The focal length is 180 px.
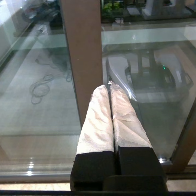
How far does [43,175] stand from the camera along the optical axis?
95.2 centimetres

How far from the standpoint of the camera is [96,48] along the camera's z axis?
388mm

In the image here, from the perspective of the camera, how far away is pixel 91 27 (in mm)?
356

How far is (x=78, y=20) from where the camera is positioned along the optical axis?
0.345m

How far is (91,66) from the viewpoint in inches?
16.61
